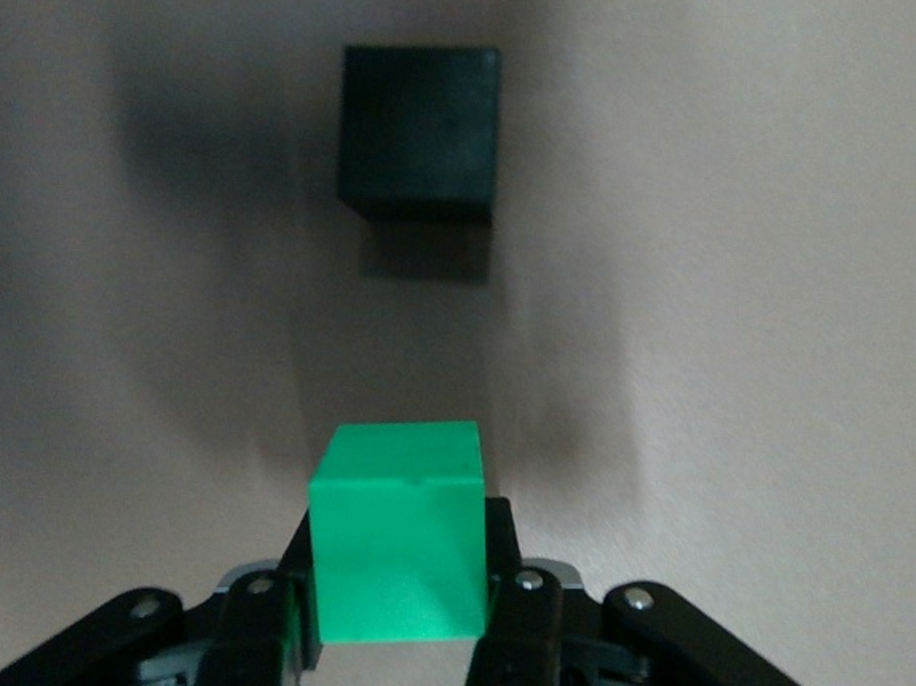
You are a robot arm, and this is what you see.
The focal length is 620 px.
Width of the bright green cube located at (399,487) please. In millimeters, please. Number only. 35
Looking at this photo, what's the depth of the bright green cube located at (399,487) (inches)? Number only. 5
